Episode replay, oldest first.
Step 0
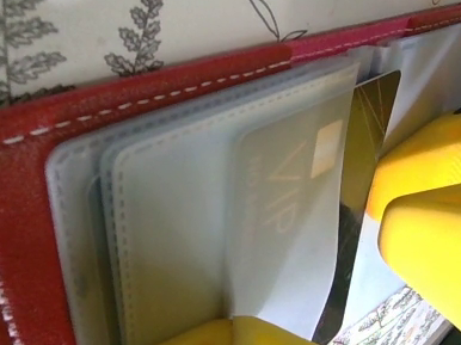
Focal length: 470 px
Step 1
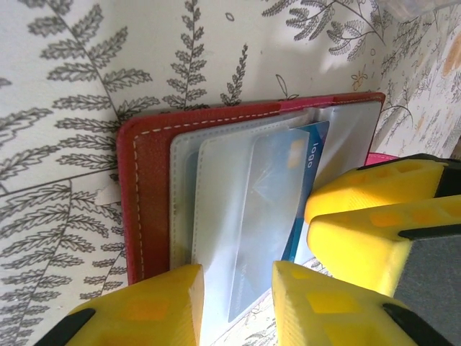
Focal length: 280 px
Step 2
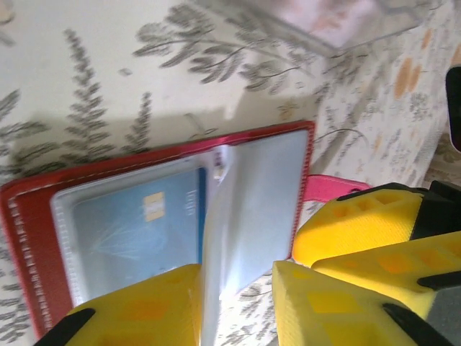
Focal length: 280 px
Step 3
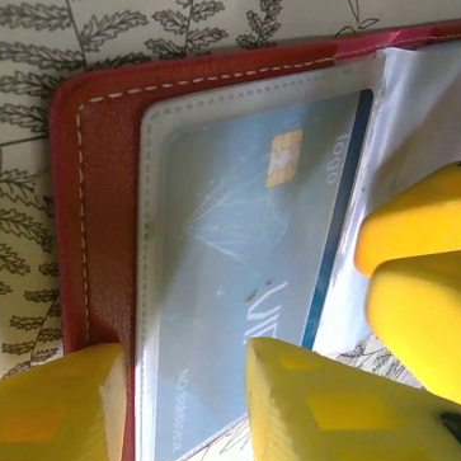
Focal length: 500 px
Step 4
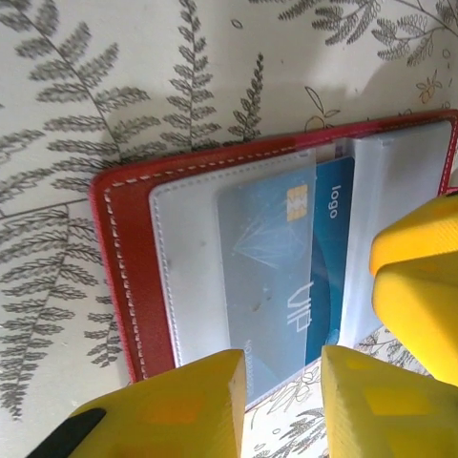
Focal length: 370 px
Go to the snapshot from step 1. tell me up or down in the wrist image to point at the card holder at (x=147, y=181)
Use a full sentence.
Going by the hand-eye camera, the hand must shift toward the card holder at (x=147, y=181) up.
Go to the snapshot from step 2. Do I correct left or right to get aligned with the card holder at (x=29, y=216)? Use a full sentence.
To grasp the card holder at (x=29, y=216), the jaws have to slide left.
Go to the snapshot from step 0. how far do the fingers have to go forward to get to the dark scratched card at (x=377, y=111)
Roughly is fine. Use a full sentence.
Ignoring sideways offset, the dark scratched card at (x=377, y=111) is ahead of the fingertips along the tool axis by 0.03 meters.
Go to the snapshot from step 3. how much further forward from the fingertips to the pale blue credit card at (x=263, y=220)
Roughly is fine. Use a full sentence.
The fingertips would draw even with the pale blue credit card at (x=263, y=220) after a forward move of 0.02 meters.
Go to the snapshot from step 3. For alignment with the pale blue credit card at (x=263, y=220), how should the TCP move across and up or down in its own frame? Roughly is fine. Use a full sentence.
Before approaching the pale blue credit card at (x=263, y=220), the arm must first move 0.02 meters to the right and 0.02 meters up.
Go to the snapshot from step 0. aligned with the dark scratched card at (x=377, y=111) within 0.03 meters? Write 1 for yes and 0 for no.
0
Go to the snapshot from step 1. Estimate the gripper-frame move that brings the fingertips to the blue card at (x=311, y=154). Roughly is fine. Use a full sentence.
To touch the blue card at (x=311, y=154), the robot must shift its gripper 0.03 meters to the right, 0.02 meters up and 0.05 meters forward.
